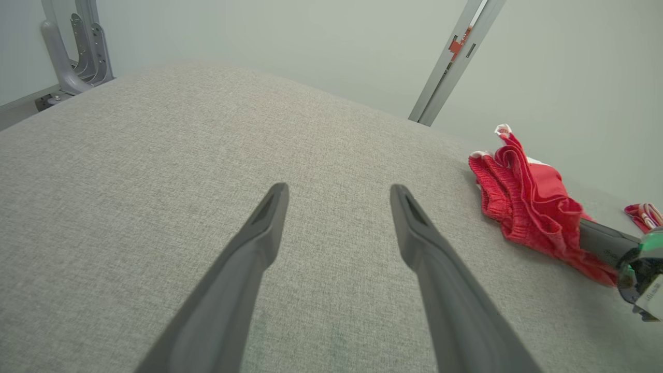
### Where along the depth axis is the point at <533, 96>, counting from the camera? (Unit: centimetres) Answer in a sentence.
The estimated depth of the point at <533, 96> from the camera is 67.7cm.

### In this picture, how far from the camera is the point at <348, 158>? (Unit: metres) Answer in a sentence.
The range from the camera to the point at <348, 158> is 0.287m.

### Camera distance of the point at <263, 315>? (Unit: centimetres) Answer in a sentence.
The z-distance from the camera to the point at <263, 315> is 15.5cm.

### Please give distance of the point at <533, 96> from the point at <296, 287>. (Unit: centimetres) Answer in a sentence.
The distance of the point at <533, 96> from the point at <296, 287> is about 82.6cm.

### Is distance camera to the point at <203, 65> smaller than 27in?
Yep

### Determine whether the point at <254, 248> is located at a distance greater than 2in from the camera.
Yep

